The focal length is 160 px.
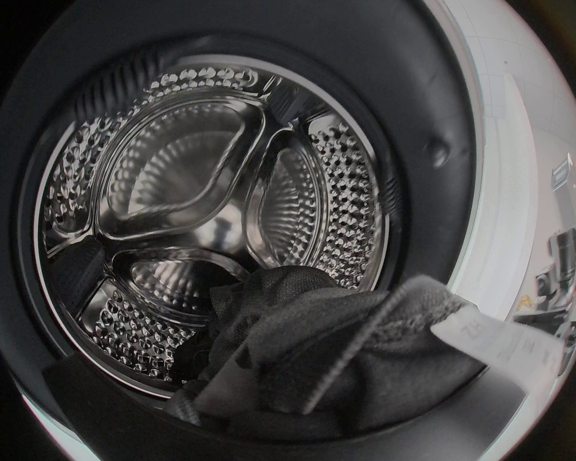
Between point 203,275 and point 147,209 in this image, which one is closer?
point 147,209

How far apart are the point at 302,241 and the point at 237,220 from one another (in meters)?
0.17

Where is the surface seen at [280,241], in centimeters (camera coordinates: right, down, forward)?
(-1.7, 2.6, 35.7)

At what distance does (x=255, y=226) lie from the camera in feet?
0.99

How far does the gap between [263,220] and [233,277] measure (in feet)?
0.44

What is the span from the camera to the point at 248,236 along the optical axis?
29.9 cm

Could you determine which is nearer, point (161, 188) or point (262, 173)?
point (161, 188)

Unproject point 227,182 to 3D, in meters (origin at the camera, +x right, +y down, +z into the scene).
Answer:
(-0.104, -0.083, 0.255)

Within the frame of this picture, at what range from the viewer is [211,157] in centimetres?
23.8

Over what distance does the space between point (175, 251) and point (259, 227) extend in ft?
0.55

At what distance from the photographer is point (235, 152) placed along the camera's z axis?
0.838 feet

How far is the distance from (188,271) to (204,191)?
16.2 cm

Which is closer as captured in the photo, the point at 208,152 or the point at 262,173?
the point at 208,152

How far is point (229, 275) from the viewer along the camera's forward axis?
0.31 metres

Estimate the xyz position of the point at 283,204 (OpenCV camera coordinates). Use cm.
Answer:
(-0.9, -5.6, 34.5)

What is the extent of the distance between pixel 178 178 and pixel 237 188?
0.339ft

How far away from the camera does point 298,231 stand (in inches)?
15.13

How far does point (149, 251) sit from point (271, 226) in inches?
9.72

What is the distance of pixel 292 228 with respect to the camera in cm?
37.6

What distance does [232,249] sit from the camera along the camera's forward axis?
293mm

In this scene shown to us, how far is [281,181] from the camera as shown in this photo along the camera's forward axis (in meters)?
0.33
